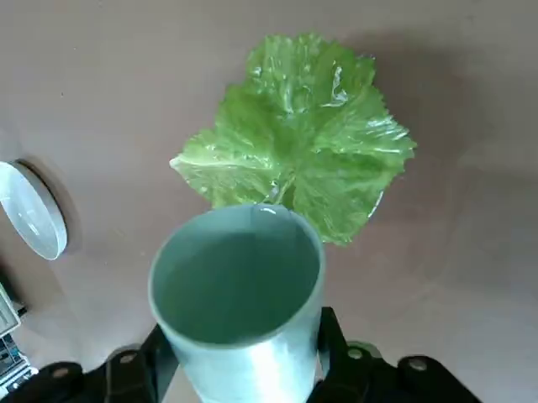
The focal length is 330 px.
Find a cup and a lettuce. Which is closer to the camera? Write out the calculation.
Cup: pixel (238, 276), depth ≈ 16.5 cm
Lettuce: pixel (305, 138), depth ≈ 19.3 cm
Compare the depths: 16.5 < 19.3
Closer to the camera: cup
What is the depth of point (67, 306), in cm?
69.9
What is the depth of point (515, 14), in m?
0.17
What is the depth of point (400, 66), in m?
0.20
